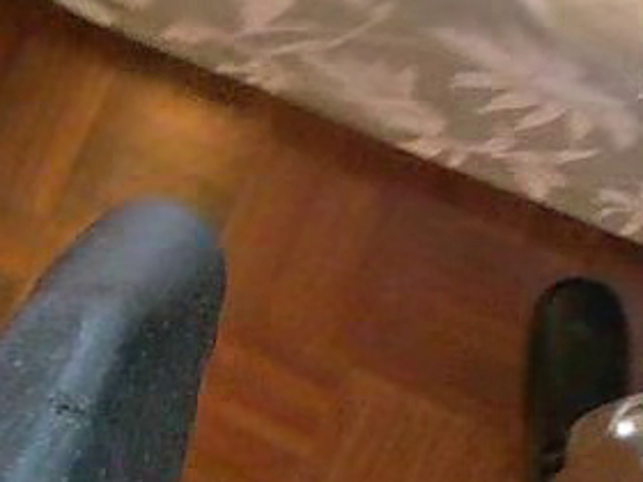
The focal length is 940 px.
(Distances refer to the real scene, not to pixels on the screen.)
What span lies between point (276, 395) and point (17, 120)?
29.3 centimetres

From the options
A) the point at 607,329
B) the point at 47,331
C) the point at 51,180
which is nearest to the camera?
the point at 47,331

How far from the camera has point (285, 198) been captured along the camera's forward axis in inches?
27.87

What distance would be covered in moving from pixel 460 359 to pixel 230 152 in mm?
233

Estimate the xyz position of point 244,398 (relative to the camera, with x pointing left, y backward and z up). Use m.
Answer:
(0.057, -0.718, -0.119)

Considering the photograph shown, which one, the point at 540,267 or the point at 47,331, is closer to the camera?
the point at 47,331

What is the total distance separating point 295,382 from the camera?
0.71 metres

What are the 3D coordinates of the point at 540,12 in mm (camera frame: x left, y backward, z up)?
(-72, -298, 76)

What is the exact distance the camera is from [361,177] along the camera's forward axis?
69.7 cm

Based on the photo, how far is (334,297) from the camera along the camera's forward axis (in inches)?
27.67

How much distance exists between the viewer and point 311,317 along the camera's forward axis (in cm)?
70.7

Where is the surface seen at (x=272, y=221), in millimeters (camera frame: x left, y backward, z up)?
(37, -710, 16)

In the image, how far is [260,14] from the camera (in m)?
0.41

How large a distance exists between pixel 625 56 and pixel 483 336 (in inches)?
15.93

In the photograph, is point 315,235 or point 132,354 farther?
point 315,235

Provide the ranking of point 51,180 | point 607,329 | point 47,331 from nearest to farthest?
point 47,331 < point 607,329 < point 51,180

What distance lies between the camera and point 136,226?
3.71 inches

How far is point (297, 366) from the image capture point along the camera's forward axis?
70.8cm

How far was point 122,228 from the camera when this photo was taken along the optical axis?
94 millimetres

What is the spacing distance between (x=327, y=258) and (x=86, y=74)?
0.23 meters

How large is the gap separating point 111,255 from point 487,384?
62.1 centimetres

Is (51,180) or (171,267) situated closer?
(171,267)

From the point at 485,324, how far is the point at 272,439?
0.600ft
